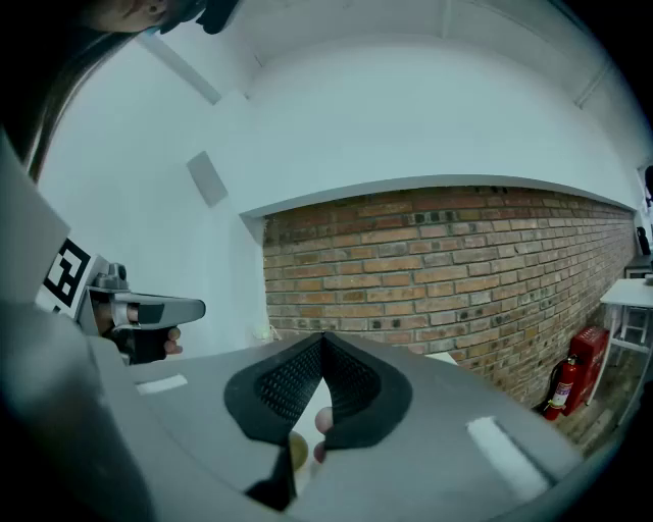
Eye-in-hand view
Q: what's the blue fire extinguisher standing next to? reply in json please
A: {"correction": "the fire extinguisher is red, not blue", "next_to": "a red box-like case"}
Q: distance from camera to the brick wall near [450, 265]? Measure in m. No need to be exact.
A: Roughly 0.52m
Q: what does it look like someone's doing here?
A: someone seems to be handling hand-held grippers over a grey surface, with fingers showing near the dark jaws, but the exact task isn't clear.
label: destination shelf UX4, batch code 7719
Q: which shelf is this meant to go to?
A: it's meant to go to shelf UX4.
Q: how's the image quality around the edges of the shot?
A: the edges are dark and warped like a fisheye lens, with some blur at the lower left.
